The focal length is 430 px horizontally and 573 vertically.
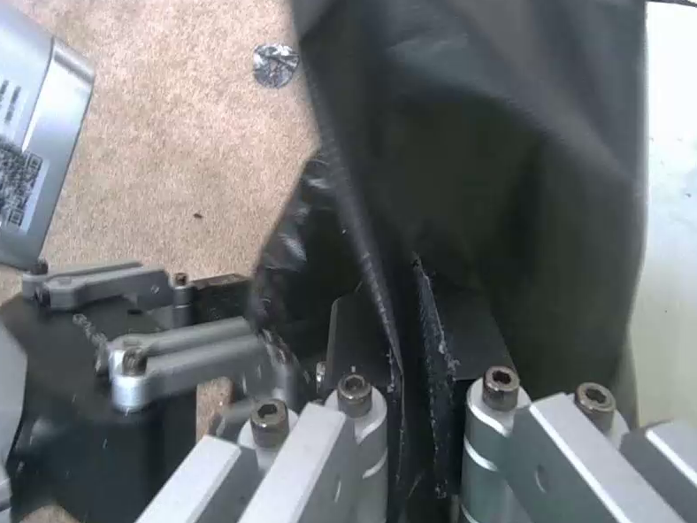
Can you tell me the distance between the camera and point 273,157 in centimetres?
52.6

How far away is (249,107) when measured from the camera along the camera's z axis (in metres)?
0.553

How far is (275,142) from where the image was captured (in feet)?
1.748

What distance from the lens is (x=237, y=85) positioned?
565mm

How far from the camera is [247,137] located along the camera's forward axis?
1.771ft

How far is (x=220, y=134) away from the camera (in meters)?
0.546
